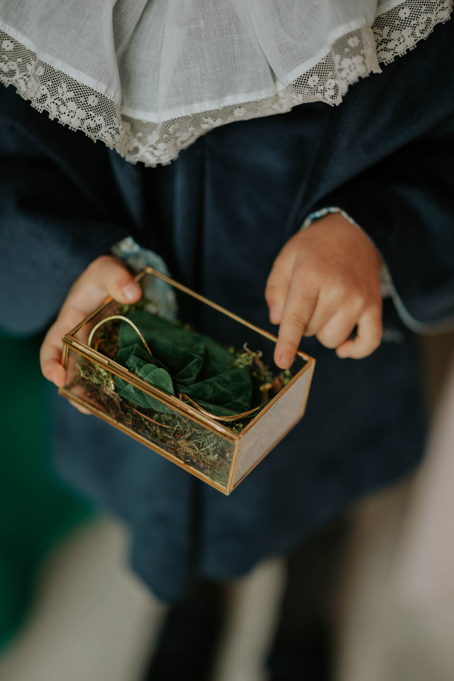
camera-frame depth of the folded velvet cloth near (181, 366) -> Estimated at 37.1 cm.
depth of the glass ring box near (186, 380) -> Estimated at 36.1 cm.
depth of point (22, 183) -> Estimated at 43.2 cm.
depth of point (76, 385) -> Estimated at 39.1 cm.
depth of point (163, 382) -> Estimated at 35.0 cm.
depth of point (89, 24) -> Estimated at 33.8 cm.
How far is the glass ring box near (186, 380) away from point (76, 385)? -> Close to 6.9 cm.
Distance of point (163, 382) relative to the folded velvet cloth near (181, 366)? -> 2.3 cm or so.
